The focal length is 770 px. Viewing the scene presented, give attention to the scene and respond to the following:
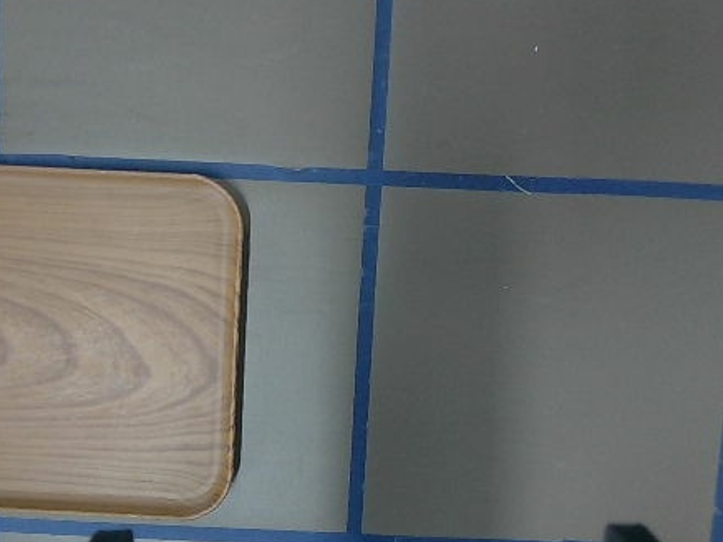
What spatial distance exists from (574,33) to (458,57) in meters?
0.073

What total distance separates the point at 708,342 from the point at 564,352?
94 mm

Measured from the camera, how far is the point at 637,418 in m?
0.520

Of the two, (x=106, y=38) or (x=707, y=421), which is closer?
(x=106, y=38)

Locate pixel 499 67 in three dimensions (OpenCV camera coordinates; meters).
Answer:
(0.086, -0.128, 0.490)

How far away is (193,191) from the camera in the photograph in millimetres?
483

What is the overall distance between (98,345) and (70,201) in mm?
95

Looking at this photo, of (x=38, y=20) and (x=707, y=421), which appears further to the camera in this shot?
(x=707, y=421)

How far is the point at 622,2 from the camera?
491 millimetres

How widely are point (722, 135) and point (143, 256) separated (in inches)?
14.78

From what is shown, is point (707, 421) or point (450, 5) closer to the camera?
point (450, 5)

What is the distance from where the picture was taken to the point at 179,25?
0.473 m

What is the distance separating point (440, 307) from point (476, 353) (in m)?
0.039

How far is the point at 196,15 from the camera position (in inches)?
18.64

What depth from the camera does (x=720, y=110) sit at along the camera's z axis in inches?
19.79

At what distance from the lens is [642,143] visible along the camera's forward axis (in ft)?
1.644

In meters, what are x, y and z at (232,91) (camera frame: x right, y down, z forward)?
(-0.081, -0.113, 0.480)

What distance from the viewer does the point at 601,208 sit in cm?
50.4

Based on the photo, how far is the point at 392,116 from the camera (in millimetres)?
488

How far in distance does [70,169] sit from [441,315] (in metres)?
0.255

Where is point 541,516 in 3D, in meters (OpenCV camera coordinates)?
(0.119, 0.164, 0.523)
